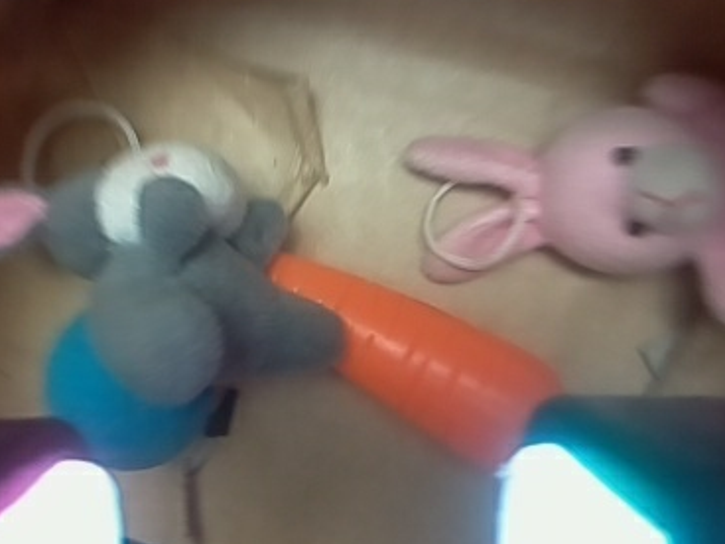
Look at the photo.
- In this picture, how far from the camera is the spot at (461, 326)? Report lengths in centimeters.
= 15.8
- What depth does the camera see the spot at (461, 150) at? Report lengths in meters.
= 0.163
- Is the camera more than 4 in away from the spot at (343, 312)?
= Yes
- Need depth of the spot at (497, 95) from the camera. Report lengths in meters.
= 0.167
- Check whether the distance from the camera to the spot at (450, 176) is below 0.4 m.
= Yes
